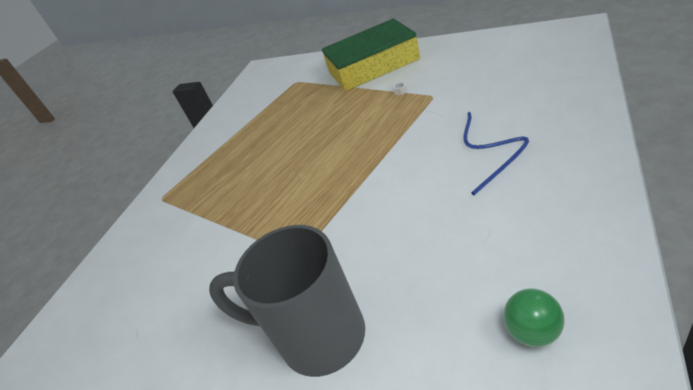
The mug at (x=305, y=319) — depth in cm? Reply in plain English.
The depth of the mug at (x=305, y=319) is 28.3cm.
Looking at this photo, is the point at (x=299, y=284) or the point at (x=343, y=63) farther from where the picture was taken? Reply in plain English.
Between the point at (x=343, y=63) and the point at (x=299, y=284), the one that lies farther from the camera is the point at (x=343, y=63).
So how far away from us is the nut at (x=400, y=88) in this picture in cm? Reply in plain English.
From the lens, the nut at (x=400, y=88) is about 57.0cm away.
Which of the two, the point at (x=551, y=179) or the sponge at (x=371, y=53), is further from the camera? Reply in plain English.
Between the point at (x=551, y=179) and the sponge at (x=371, y=53), the greater distance from the camera belongs to the sponge at (x=371, y=53).
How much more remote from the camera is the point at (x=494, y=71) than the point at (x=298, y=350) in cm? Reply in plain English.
Compared with the point at (x=298, y=350), the point at (x=494, y=71) is farther from the lens by 25.4cm.
